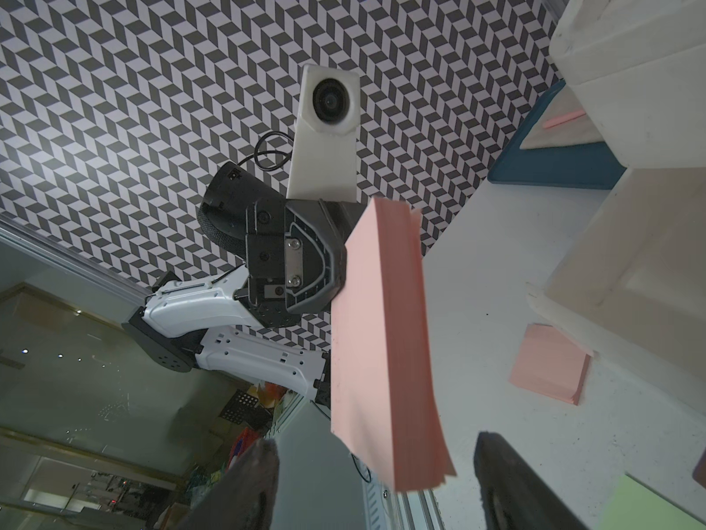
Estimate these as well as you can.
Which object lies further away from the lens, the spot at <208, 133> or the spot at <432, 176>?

the spot at <432, 176>

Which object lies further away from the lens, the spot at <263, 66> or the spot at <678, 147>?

the spot at <263, 66>

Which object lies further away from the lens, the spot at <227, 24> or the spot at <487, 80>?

the spot at <487, 80>

